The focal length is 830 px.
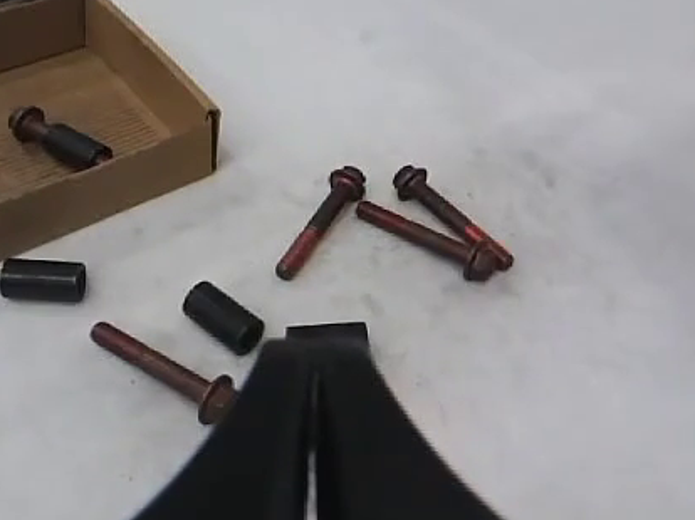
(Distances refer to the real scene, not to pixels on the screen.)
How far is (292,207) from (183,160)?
6.0cm

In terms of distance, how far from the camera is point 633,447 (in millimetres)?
338

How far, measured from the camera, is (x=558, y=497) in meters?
0.321

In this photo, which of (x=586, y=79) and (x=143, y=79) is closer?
(x=143, y=79)

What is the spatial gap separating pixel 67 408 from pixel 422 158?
225 millimetres

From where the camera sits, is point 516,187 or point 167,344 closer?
point 167,344

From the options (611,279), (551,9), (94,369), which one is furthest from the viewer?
(551,9)

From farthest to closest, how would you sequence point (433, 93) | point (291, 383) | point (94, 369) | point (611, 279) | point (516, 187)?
point (433, 93) → point (516, 187) → point (611, 279) → point (94, 369) → point (291, 383)

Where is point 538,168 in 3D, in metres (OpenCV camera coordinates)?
(0.103, -0.050, 0.453)

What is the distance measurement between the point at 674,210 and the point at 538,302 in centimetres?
10.5

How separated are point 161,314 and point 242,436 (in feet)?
0.931

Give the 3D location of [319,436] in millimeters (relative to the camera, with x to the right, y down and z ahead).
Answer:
(-4, 22, 106)

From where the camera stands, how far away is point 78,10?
1.588ft

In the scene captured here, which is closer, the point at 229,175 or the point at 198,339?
the point at 198,339

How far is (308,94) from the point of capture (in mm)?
486

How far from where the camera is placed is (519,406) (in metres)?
0.346

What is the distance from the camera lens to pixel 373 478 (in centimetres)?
8.2

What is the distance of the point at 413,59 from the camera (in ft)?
1.709

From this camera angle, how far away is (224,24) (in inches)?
21.03

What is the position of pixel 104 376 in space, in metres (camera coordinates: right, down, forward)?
(-0.099, 0.047, 0.340)

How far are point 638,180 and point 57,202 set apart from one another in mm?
299

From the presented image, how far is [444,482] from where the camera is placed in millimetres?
83

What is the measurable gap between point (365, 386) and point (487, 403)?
254 millimetres
